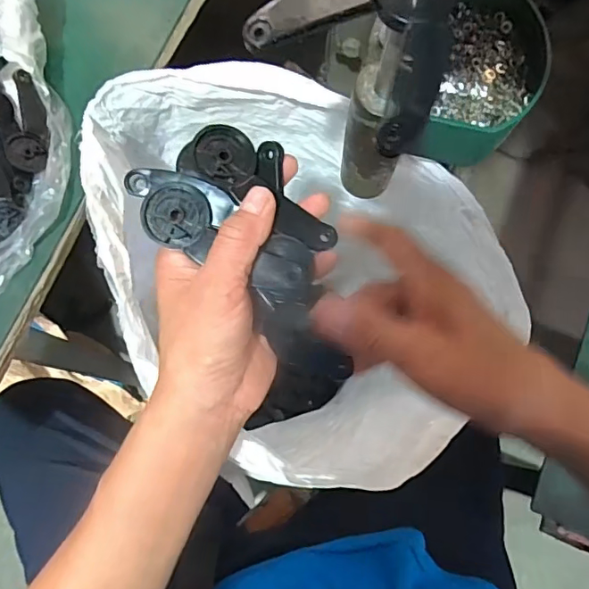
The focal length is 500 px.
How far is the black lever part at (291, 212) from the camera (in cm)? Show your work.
Endpoints: (260, 145), (328, 250)
Actual size ≈ 6.7 cm
Size in the image = √((328 − 260)² + (250 − 145)²) = 125 px
Distance = focal length × actual size ÷ size in the image = 500 × 6.7 ÷ 125 = 26.8 cm
